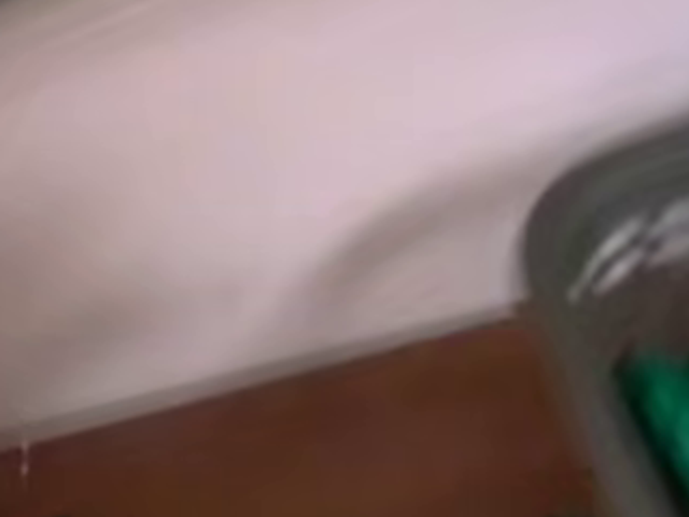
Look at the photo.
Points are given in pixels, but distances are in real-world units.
distance from pixel [108, 272] to pixel [601, 464]:
39 cm
pixel [108, 272] range from camera:
53 cm
relative depth pixel [289, 278] wrt pixel [74, 98]:
14 cm
farther one between pixel [601, 464] and pixel [302, 490]:
pixel [302, 490]
pixel [466, 332] depth (from camera):
63 cm
direct distance pixel [285, 496]–pixel [289, 278]:
19 cm
pixel [285, 496] depth estimate:
59 cm
